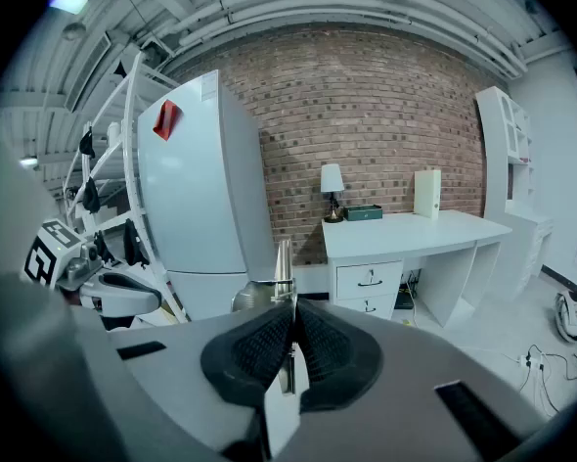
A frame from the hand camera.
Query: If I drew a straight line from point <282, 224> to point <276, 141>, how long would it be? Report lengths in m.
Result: 0.631
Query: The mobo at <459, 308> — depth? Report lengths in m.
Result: Not visible
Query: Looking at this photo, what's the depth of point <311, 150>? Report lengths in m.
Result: 0.957
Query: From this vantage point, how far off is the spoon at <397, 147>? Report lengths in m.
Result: Not in this picture
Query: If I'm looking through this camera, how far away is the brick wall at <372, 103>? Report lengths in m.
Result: 0.771
